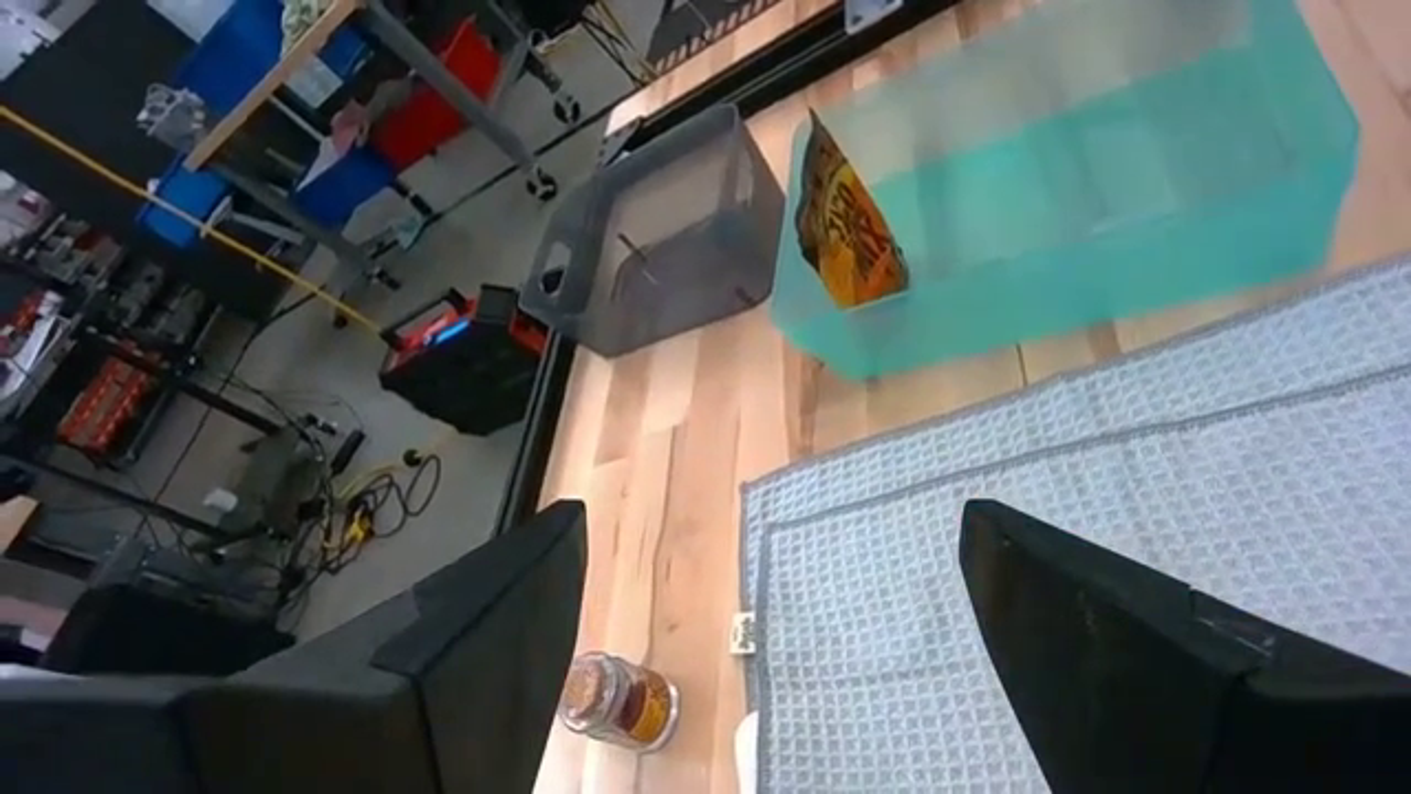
- The orange-brown taco seasoning packet at x=849, y=250 is fixed. To meet it, should the container at x=640, y=217 go farther from the camera or closer to the camera? Reply with one of those two words. Return JSON.
- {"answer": "closer"}
- Is a finger opening of 0.45 m too small for the container at x=640, y=217? Return JSON.
- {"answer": false}
